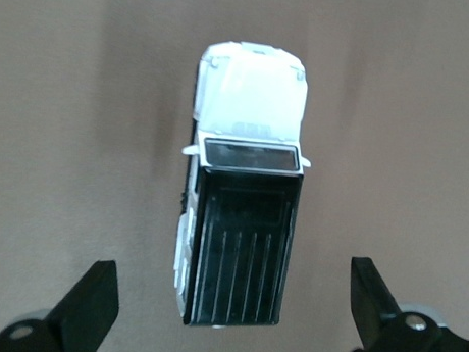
The end effector points straight at the jeep at column 242, row 210 after shifting 0.3cm to the right and 2.5cm up.
